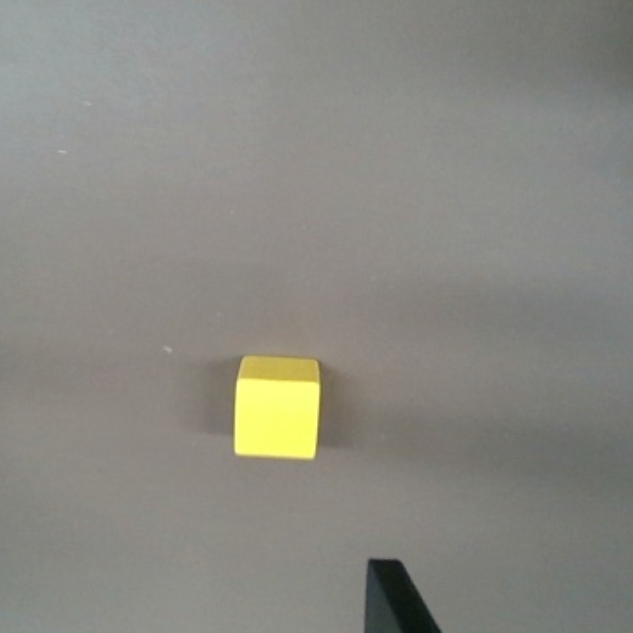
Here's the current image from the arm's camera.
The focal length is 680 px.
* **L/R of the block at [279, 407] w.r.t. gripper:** Right
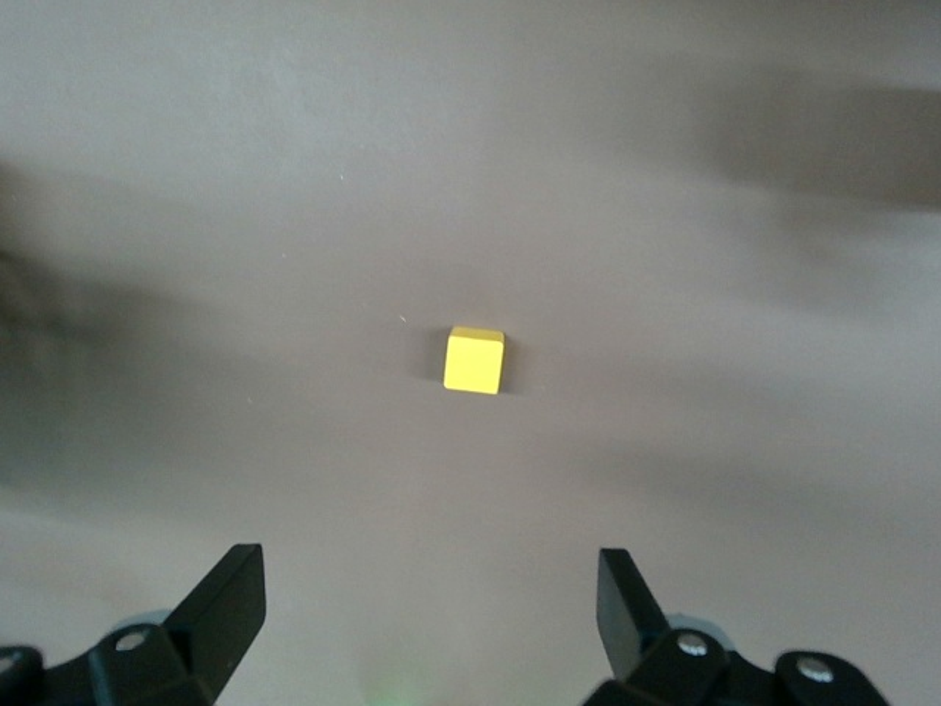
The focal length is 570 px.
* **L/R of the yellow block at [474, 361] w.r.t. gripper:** Right
